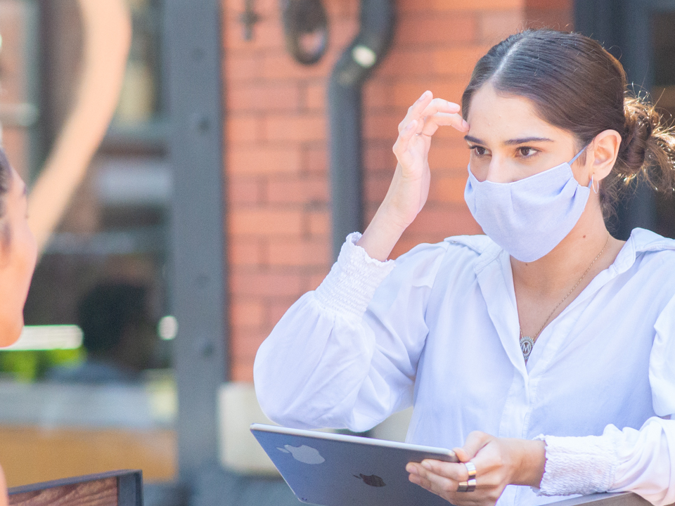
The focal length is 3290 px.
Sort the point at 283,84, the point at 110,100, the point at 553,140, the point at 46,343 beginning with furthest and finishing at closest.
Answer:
the point at 46,343 > the point at 110,100 > the point at 283,84 > the point at 553,140

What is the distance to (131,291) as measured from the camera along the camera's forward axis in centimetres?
1436

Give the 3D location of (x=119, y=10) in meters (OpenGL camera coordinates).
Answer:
(-0.72, 0.80, -10.89)

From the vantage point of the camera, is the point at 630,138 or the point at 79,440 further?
the point at 79,440

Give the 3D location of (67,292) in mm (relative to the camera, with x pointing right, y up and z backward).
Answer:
(-1159, -171, -14222)

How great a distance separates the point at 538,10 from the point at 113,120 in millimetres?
3194

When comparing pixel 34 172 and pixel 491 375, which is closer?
pixel 491 375

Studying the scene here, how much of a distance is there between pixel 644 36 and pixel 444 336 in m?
5.00

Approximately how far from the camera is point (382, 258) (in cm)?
439

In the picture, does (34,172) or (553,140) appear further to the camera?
(34,172)

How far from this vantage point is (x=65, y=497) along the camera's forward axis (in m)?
4.52

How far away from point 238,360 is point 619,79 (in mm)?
4931

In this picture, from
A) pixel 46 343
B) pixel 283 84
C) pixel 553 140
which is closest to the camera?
pixel 553 140

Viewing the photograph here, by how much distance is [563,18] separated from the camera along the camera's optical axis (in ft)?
29.2

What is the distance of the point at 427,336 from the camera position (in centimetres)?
453

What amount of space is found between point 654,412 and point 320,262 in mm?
4937

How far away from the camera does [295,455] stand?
387cm

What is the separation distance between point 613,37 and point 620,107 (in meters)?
5.00

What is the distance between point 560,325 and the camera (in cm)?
430

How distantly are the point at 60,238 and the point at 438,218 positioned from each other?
5.68 metres

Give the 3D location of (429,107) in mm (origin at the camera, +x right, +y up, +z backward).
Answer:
(121, 192, -4344)

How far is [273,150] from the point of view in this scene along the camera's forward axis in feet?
30.3

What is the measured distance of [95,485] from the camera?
4.65 meters
